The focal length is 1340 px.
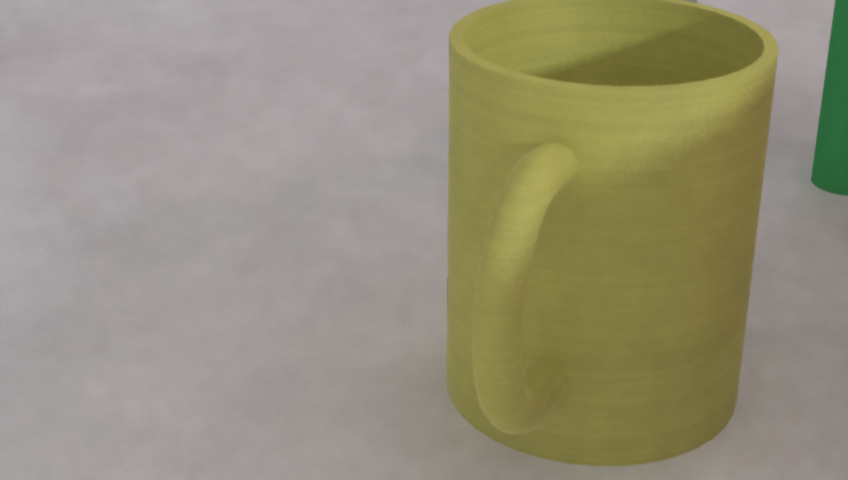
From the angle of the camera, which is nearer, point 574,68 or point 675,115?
point 675,115

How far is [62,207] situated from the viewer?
1.427 feet

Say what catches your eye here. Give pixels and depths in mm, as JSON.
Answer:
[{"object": "mug", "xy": [610, 225], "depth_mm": 280}]

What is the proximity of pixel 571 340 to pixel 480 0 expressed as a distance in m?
0.387

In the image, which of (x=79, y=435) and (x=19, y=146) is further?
(x=19, y=146)

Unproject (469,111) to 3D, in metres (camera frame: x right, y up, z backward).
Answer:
(0.010, 0.028, -0.289)

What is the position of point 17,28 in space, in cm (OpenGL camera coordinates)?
(-18.5, 9.7, -61.3)

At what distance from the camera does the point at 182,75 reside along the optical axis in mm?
554

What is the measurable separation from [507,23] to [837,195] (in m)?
0.171

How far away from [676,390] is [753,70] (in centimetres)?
7.3

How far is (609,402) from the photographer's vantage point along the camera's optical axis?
0.299m

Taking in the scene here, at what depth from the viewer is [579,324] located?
29.1 centimetres

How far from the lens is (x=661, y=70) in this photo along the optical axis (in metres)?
0.333

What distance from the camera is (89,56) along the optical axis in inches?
22.69

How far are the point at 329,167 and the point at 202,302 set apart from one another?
102 millimetres

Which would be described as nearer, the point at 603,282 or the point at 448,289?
the point at 603,282

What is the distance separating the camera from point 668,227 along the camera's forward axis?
0.923 feet

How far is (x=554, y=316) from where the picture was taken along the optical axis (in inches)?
11.51
